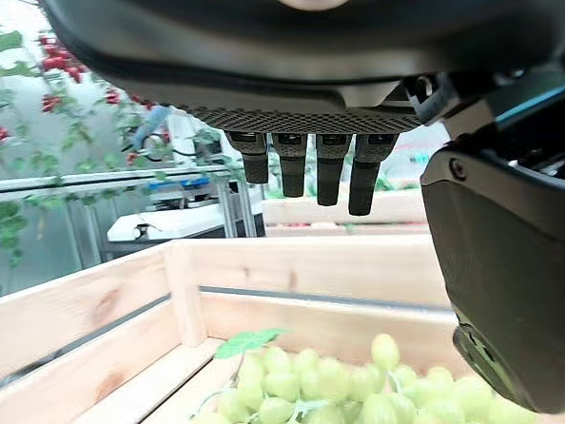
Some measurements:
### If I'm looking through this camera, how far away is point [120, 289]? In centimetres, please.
33.7

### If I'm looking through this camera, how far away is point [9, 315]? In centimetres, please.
26.1

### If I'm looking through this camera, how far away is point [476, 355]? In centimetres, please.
7.4

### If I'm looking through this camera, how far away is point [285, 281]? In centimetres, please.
32.6

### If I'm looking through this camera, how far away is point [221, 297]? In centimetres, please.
37.7

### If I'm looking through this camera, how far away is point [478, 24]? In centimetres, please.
4.0

